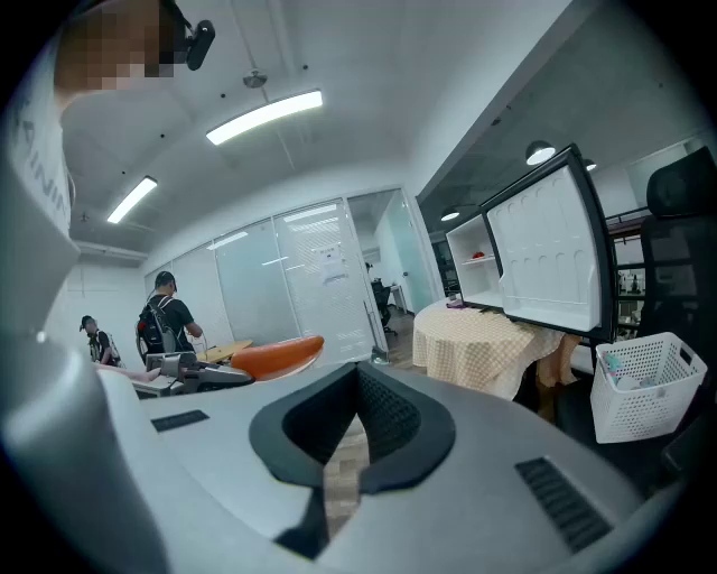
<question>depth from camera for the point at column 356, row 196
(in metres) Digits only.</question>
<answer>2.25</answer>
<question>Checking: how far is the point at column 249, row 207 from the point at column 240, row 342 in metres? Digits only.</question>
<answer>1.92</answer>
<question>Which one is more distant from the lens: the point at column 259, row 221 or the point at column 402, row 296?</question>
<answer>point at column 402, row 296</answer>
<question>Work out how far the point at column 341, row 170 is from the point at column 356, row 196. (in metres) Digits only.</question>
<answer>0.47</answer>
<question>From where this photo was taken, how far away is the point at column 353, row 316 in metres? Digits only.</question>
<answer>2.24</answer>
